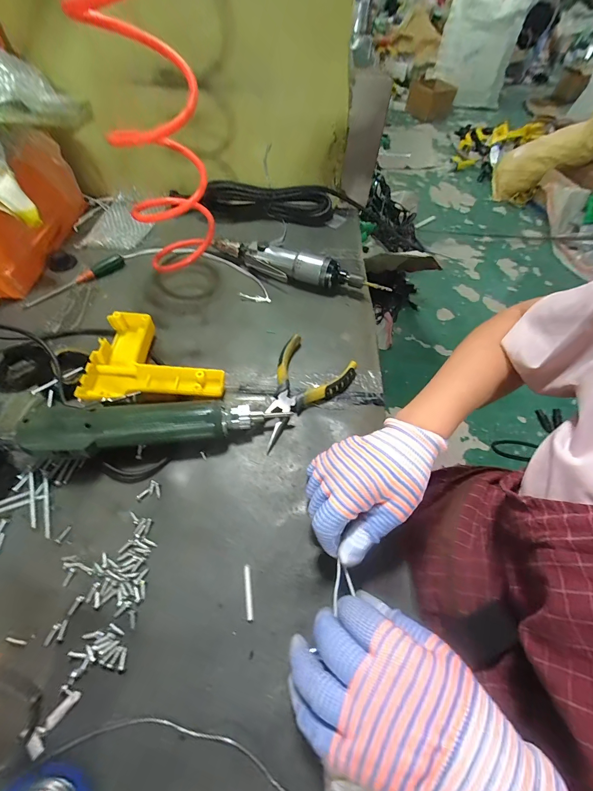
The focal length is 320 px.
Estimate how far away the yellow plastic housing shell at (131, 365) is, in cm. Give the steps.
Edges: (79, 378), (224, 375)
Physical size across the line of sight ≈ 17.1 cm
Size in pixels = √((224 − 79)² + (378 − 375)²) = 145 px
Depth = focal length × physical size ÷ size in pixels = 320 × 17.1 ÷ 145 = 37.7 cm
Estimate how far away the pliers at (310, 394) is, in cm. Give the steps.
Edges: (354, 362), (267, 454)
Physical size across the line of sight ≈ 14.7 cm
Size in pixels = √((354 − 267)² + (454 − 362)²) = 127 px
Depth = focal length × physical size ÷ size in pixels = 320 × 14.7 ÷ 127 = 37.0 cm
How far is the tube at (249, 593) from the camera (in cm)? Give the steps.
Edges: (247, 564), (250, 623)
Physical size across the line of sight ≈ 4.9 cm
Size in pixels = √((250 − 247)² + (623 − 564)²) = 59 px
Depth = focal length × physical size ÷ size in pixels = 320 × 4.9 ÷ 59 = 26.6 cm
